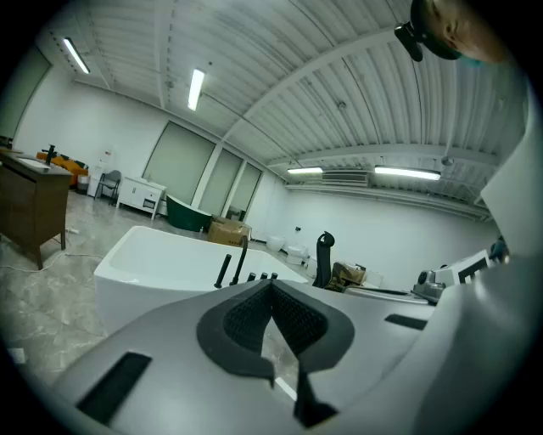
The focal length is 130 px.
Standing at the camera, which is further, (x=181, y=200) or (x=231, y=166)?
(x=231, y=166)

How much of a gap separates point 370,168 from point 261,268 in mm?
3166

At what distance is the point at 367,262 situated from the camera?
274.2 cm

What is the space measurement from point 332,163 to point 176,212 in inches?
163.90

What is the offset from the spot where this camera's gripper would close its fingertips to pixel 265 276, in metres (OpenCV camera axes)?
(-0.050, 0.339, 0.696)

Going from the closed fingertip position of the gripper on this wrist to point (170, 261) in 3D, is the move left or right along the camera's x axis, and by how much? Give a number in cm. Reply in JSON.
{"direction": "left", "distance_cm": 90.1}

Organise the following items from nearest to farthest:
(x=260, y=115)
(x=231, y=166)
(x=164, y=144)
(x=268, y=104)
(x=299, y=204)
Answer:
1. (x=268, y=104)
2. (x=260, y=115)
3. (x=164, y=144)
4. (x=231, y=166)
5. (x=299, y=204)

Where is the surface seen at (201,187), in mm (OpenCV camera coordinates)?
(-2093, -906, 3514)

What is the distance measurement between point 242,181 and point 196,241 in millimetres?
3623

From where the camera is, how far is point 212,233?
2.730 m

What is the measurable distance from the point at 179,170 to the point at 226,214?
2.001 meters

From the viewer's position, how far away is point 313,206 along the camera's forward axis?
174.12 inches

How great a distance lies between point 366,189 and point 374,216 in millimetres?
777

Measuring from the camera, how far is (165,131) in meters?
2.554

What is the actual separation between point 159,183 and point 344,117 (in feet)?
14.854

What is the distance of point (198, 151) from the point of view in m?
3.291

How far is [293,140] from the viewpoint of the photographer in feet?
9.268

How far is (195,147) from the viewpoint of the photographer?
10.541 feet

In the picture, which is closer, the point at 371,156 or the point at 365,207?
the point at 371,156

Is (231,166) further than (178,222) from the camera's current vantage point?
Yes

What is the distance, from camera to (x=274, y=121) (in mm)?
2341

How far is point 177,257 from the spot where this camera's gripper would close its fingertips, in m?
1.251

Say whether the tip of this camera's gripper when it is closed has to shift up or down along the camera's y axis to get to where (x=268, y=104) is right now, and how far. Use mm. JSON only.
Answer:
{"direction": "up", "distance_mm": 2145}

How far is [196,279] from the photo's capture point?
107.3 centimetres

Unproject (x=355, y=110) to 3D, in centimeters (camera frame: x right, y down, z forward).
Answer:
(126.0, -162.2, 138.8)

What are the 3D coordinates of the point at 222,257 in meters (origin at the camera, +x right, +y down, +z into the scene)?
(-0.506, 0.411, 1.255)

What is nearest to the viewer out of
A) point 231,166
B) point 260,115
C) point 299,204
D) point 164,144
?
point 260,115
